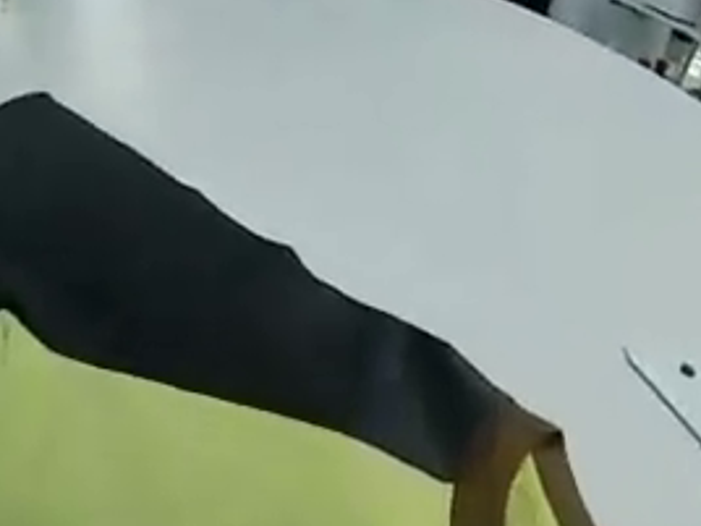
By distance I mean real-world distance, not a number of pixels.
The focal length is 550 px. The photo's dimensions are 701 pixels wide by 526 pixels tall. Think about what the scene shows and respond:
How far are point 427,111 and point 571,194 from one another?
0.465 feet

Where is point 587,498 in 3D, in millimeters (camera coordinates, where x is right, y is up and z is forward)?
(90, -87, 180)

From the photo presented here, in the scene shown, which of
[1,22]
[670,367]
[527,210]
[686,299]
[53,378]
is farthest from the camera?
[1,22]

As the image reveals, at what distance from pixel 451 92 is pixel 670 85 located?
1.694 feet

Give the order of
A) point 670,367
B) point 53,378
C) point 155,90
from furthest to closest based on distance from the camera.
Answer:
point 155,90, point 670,367, point 53,378

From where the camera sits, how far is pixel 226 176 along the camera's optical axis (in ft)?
1.066

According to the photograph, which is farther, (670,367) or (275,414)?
(670,367)

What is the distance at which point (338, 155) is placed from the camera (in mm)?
361

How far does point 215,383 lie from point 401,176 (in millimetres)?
198

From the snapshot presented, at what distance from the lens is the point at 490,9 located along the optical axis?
0.915m

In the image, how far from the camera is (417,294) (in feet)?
0.853

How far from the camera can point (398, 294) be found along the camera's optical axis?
0.258 meters

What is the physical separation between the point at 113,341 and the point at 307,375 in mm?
82

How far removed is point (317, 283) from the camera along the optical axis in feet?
0.824

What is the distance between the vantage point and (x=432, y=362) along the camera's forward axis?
0.692 ft

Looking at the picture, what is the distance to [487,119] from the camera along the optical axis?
0.454m

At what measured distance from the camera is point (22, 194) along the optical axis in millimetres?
290

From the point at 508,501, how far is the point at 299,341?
10.2 cm

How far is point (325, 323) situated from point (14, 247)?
0.173 metres

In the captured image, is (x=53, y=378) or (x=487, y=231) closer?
(x=53, y=378)

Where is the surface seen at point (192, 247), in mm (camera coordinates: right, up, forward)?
(-77, 9, 263)

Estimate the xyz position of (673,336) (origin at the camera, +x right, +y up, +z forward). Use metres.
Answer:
(0.175, -0.035, 0.261)

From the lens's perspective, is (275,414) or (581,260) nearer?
(275,414)
